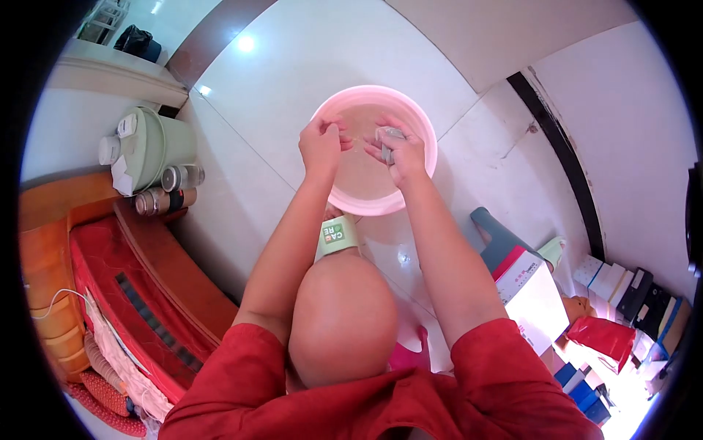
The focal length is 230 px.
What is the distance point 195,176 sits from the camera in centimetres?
60.6

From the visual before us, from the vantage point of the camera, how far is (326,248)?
59.0 centimetres

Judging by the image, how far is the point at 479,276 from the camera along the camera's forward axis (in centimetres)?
24.1

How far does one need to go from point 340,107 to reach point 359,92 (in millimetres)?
68

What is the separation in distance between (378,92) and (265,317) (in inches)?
19.20

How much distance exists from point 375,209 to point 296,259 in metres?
0.313

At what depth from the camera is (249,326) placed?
8.63 inches

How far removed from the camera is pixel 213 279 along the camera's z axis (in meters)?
0.747

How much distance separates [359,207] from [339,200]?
5.3 centimetres

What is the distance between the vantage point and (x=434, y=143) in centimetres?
51.6

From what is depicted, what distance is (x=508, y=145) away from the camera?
2.025 feet

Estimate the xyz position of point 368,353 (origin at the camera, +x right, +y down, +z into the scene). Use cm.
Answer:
(0.6, 12.3, 18.2)

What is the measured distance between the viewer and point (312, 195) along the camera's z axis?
0.965 feet

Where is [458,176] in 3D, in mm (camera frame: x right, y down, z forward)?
(295, -135, 640)

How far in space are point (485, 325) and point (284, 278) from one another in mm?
251

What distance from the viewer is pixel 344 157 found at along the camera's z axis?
0.592 meters

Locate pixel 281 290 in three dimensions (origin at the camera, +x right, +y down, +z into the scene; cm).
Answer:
(-10.4, 9.0, 26.8)
